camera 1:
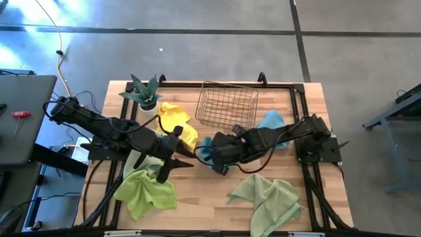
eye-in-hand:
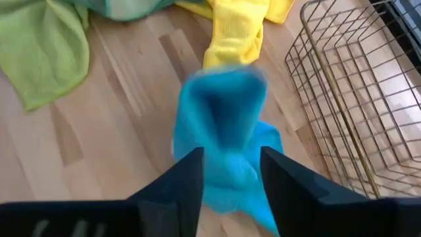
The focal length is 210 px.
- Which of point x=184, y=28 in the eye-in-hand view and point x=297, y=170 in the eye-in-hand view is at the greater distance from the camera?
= point x=184, y=28 in the eye-in-hand view
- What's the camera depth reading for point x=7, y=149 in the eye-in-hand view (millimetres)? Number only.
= 310
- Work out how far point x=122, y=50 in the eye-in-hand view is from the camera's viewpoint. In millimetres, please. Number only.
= 356
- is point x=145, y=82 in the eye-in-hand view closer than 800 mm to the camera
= yes
